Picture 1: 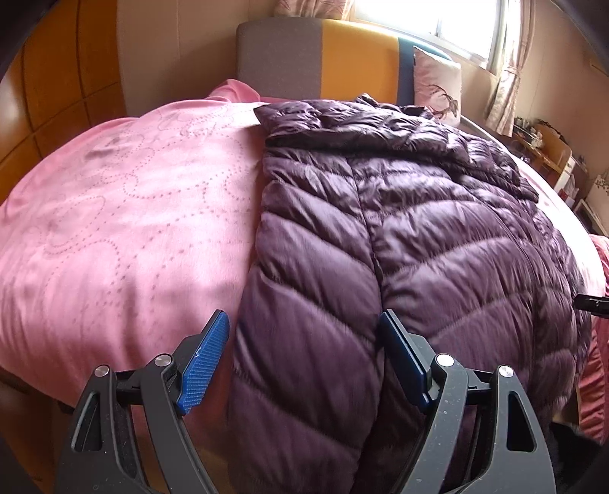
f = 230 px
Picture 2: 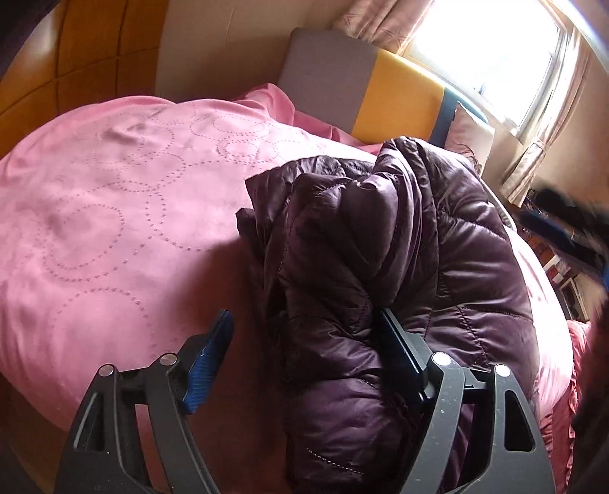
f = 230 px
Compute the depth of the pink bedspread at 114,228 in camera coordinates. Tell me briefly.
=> The camera is 180 mm from the pink bedspread at 114,228.
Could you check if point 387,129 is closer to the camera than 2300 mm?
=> yes
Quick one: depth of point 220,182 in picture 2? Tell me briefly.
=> 269 mm, roughly.
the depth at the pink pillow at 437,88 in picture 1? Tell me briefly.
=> 788 mm from the camera.
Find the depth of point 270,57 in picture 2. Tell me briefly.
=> It's roughly 878 mm from the lens.
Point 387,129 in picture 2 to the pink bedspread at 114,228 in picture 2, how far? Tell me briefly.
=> My estimate is 1107 mm.
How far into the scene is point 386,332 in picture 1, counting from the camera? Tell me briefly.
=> Depth: 104 mm.
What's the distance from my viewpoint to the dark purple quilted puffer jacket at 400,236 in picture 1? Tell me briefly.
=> 154 mm, roughly.
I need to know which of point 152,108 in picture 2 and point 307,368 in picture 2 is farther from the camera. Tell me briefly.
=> That would be point 152,108 in picture 2.
